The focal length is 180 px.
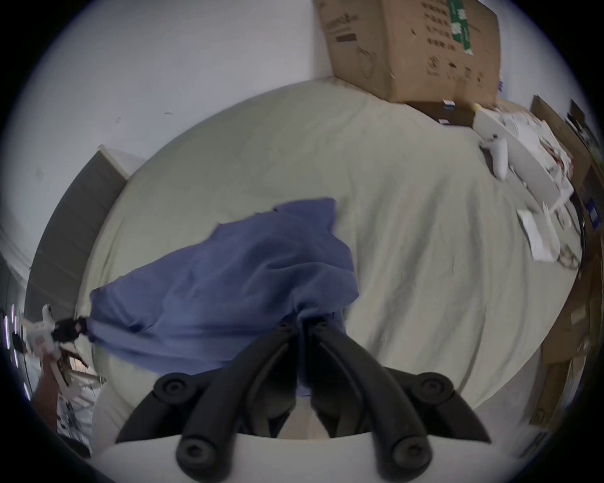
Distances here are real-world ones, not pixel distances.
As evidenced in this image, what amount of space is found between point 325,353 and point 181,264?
0.233 m

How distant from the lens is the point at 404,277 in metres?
0.148

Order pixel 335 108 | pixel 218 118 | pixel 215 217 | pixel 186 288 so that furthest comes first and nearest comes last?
pixel 218 118
pixel 335 108
pixel 215 217
pixel 186 288

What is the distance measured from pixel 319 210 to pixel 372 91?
1.729 ft

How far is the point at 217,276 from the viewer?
0.192 metres

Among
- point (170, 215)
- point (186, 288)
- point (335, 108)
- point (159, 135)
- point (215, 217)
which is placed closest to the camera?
point (186, 288)

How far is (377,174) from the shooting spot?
0.219 metres

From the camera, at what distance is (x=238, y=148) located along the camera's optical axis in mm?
353

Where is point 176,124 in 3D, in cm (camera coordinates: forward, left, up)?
(71.9, 73.3, 68.3)

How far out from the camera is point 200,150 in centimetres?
44.0

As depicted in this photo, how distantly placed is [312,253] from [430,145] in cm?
28.8

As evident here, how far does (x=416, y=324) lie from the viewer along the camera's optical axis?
0.409 feet

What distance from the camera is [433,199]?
0.589 feet

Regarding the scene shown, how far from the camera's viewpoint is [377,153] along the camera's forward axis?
0.792 feet

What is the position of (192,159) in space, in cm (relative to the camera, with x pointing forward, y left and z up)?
(41.6, 31.4, 23.5)

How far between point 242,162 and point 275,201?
0.151m

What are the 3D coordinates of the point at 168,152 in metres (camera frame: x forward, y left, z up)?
(0.623, 0.637, 0.426)

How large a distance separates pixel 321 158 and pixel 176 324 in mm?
317

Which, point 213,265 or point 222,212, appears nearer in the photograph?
point 213,265

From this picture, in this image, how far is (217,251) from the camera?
0.207 metres

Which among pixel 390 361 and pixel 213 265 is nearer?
pixel 390 361

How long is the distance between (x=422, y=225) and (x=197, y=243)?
0.960 feet

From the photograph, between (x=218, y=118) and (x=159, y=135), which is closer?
(x=218, y=118)
